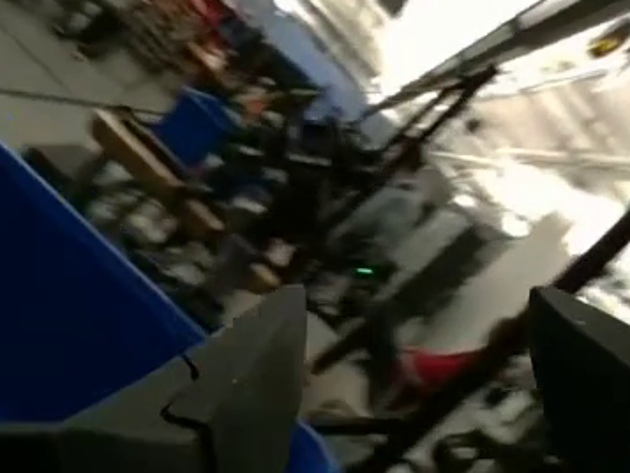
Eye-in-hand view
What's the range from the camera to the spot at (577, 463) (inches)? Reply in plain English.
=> From where the picture was taken, the spot at (577, 463) is about 3.3 inches away.
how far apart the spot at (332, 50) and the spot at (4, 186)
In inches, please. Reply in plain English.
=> The spot at (332, 50) and the spot at (4, 186) are 190.8 inches apart.
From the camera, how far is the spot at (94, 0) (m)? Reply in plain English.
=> In this image, the depth of the spot at (94, 0) is roughly 5.163 meters.
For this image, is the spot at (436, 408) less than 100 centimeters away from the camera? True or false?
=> True
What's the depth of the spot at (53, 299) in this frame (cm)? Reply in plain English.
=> The camera is separated from the spot at (53, 299) by 63.4 centimeters.
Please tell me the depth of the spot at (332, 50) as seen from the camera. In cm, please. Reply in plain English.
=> Measured from the camera, the spot at (332, 50) is 516.2 centimeters away.
